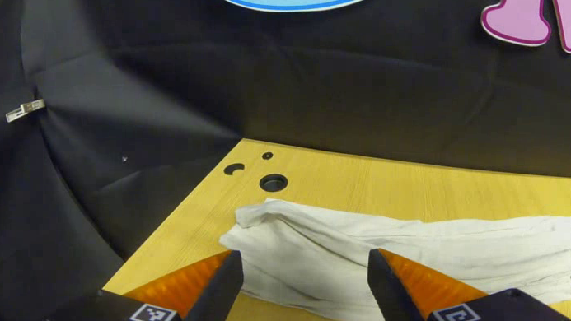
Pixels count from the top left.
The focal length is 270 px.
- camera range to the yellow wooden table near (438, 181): 48 cm
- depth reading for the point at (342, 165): 57 cm
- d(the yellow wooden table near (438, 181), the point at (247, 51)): 47 cm
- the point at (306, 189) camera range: 51 cm
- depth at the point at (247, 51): 40 cm
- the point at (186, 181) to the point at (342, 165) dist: 43 cm
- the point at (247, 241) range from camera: 39 cm
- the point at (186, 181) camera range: 71 cm
